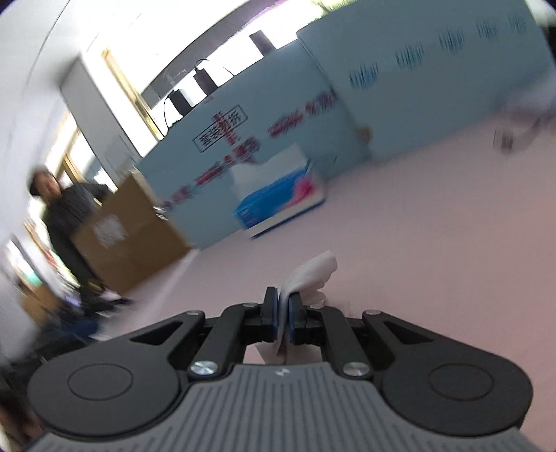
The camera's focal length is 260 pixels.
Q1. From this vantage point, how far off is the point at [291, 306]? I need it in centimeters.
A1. 10.0 cm

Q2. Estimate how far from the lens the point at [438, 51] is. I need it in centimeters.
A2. 28.8 cm

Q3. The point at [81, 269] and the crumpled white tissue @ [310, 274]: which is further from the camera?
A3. the point at [81, 269]

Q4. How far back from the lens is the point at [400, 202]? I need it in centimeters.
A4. 30.1 cm

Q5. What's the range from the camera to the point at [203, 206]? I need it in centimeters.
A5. 59.5 cm

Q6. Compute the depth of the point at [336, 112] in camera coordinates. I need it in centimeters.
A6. 45.5 cm

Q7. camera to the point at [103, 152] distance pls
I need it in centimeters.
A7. 202.2 cm

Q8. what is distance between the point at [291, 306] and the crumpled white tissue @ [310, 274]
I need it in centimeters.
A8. 2.8 cm

